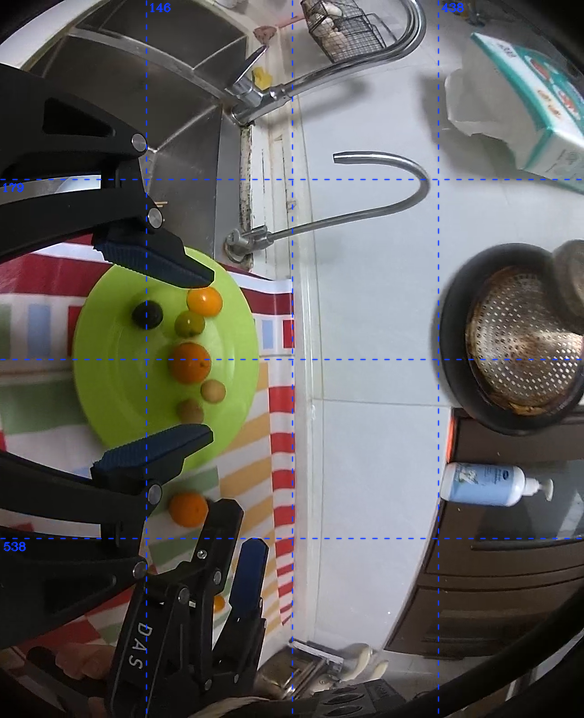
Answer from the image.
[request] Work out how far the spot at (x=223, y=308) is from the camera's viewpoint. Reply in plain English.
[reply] The spot at (x=223, y=308) is at a depth of 30.7 centimeters.
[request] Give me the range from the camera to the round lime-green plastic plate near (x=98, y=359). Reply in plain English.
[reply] Along the camera's viewing axis, the round lime-green plastic plate near (x=98, y=359) is 18.7 centimeters out.
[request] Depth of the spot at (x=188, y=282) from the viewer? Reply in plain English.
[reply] The estimated depth of the spot at (x=188, y=282) from the camera is 11.0 centimeters.
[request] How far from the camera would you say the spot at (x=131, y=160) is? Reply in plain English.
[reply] In this image, the depth of the spot at (x=131, y=160) is roughly 6.1 centimeters.
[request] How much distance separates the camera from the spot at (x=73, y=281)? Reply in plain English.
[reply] The image puts the spot at (x=73, y=281) at a depth of 17.5 centimeters.
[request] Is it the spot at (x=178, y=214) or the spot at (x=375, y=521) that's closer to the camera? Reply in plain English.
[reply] The nearer to the camera, of the spot at (x=178, y=214) and the spot at (x=375, y=521), is the spot at (x=178, y=214).
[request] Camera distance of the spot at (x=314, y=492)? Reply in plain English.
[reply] As far as I can tell, the spot at (x=314, y=492) is 41.8 centimeters from the camera.
